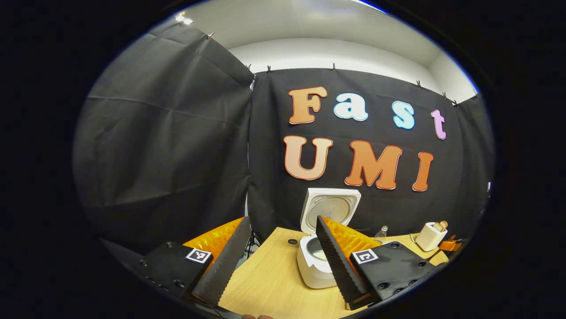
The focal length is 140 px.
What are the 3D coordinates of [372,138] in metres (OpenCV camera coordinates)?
(0.557, -0.162, 0.742)

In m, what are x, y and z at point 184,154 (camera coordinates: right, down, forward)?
(-0.451, -0.039, 0.532)

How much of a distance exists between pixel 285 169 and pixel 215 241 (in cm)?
87.8

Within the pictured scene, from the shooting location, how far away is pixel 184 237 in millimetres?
496

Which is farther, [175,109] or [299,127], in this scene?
[299,127]

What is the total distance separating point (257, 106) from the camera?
101.1cm

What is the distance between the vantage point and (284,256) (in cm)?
53.4

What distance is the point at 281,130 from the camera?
3.155ft

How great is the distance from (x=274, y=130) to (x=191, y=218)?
831 mm

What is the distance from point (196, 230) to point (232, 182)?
0.428m

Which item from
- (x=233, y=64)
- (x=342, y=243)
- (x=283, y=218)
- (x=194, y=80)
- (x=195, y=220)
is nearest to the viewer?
(x=342, y=243)

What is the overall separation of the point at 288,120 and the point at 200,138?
58.2 centimetres

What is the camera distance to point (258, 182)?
1.034m

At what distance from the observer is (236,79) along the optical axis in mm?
808

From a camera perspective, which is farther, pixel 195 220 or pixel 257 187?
pixel 257 187

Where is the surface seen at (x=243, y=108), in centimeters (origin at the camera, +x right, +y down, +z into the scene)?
(-28.8, -44.5, 94.4)

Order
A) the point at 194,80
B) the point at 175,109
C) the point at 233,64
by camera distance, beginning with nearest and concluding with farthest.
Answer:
the point at 175,109
the point at 194,80
the point at 233,64

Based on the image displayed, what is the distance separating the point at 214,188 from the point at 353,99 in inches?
42.74

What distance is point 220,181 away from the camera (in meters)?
0.788

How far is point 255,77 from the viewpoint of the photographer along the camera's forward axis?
3.342 feet

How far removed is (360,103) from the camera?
765mm

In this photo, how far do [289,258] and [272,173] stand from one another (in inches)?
25.87

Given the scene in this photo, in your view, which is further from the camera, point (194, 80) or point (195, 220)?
point (195, 220)
